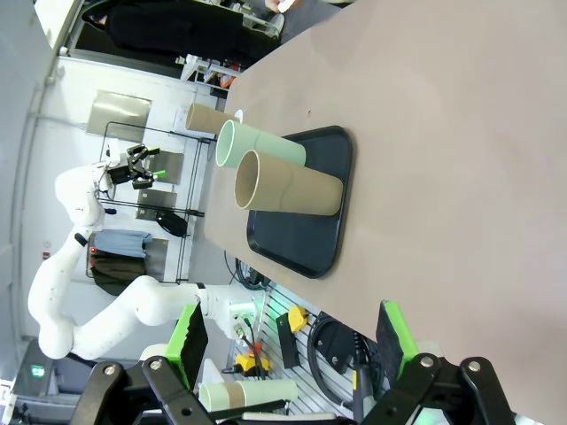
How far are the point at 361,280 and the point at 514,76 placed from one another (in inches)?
13.45

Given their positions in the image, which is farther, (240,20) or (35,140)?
(35,140)

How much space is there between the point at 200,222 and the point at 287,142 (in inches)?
149.11

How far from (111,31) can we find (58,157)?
2.228 m

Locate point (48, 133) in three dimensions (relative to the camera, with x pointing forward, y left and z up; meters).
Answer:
(3.176, 3.035, 1.127)

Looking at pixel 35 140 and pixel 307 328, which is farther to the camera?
pixel 35 140

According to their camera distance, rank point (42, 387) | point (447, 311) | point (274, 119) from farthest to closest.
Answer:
point (42, 387)
point (274, 119)
point (447, 311)

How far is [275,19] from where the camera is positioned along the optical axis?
2856 millimetres

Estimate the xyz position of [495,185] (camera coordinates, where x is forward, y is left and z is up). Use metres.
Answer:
(0.293, -0.224, 0.039)

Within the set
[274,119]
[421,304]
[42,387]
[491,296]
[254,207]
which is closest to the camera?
[491,296]

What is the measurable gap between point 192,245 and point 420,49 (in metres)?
4.276

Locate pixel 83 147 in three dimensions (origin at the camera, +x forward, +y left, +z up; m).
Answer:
(3.423, 2.568, 0.941)

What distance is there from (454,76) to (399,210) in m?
0.195

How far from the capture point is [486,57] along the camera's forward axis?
29.9 centimetres

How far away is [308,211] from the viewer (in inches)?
19.41

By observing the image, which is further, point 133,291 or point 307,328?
point 133,291

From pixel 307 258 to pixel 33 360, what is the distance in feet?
15.997

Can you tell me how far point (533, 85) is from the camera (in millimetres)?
249

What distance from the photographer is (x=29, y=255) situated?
10.618 feet

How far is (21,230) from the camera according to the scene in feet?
10.314

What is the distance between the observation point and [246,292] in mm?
1011

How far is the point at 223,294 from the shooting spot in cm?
97.8

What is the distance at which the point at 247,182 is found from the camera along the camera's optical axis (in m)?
0.493
